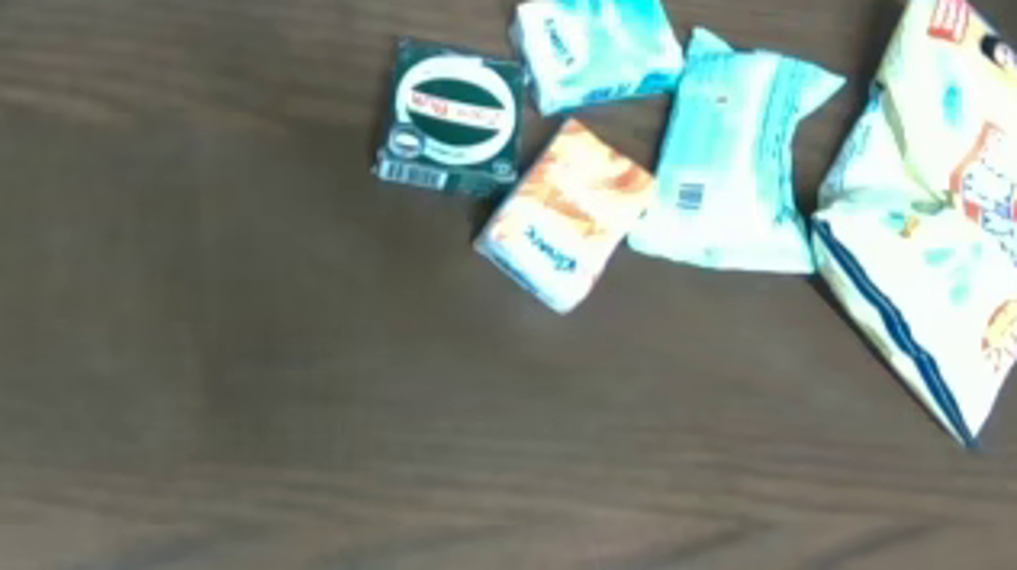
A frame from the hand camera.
What 3D move in camera directions (left/right, up/down, forward/back) takes the teal packet located at (593, 37) to the position of the green packet located at (448, 146)? -> left by 2.7 inches, down by 2.2 inches and back by 0.8 inches
Looking at this image, is the green packet located at (448, 146) narrow enough for a gripper whose fingers open to 1 inch? -> nope
